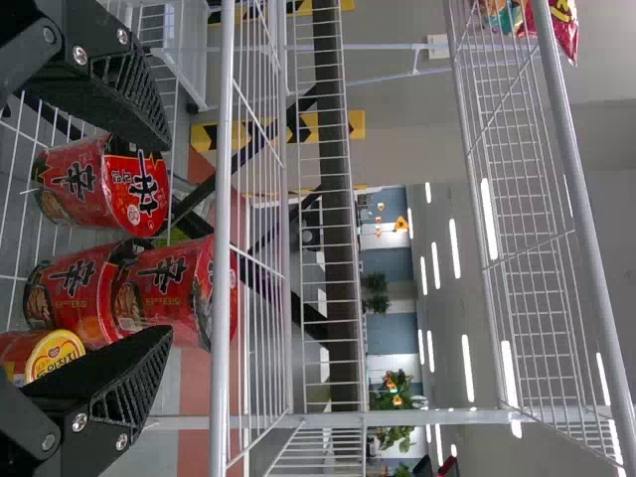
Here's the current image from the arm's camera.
> How far does the camera sit from the surface at (600, 108)? No need to be exact.
Along the camera's viewing axis, the surface at (600, 108) is 1.6 m out.
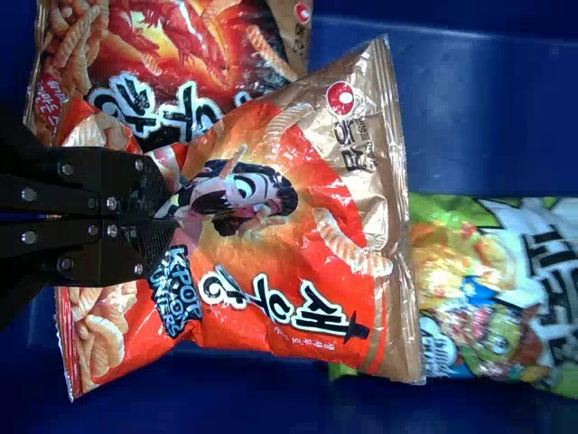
> How far does the camera sit from the green-and-white bag at (488, 289)? No need to be exact.
Along the camera's viewing axis, the green-and-white bag at (488, 289) is 0.2 m out.
